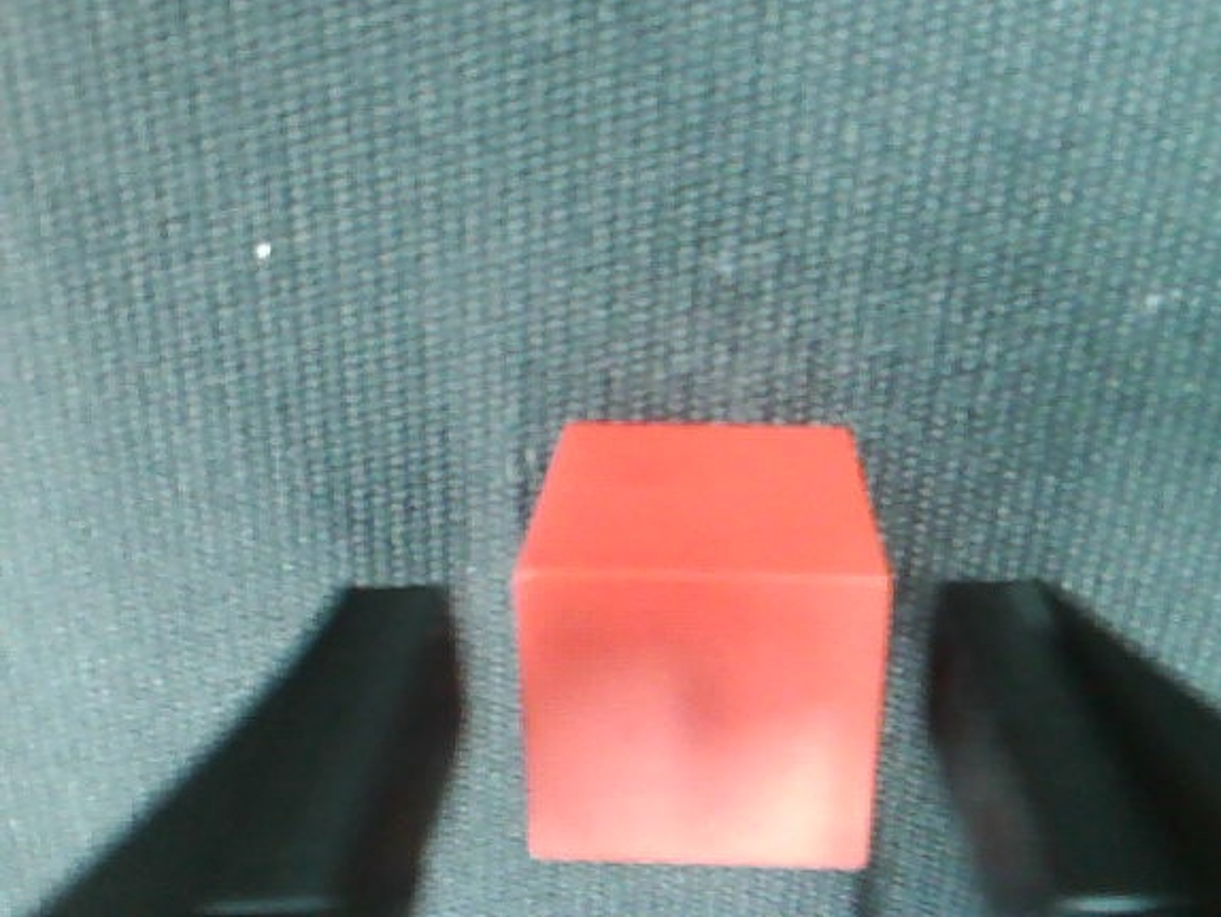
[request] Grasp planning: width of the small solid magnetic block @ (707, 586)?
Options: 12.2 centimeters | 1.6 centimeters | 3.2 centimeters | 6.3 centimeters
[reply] 3.2 centimeters
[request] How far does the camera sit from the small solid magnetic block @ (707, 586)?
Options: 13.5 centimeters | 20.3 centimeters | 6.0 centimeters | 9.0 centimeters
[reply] 9.0 centimeters
